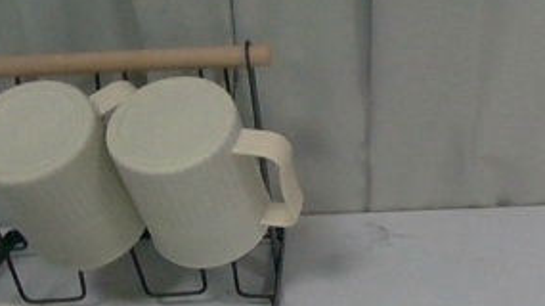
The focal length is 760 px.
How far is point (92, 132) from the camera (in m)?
0.427
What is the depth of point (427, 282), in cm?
56.5
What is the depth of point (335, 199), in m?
0.638
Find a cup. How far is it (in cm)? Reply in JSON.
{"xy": [182, 150], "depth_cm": 42.1}
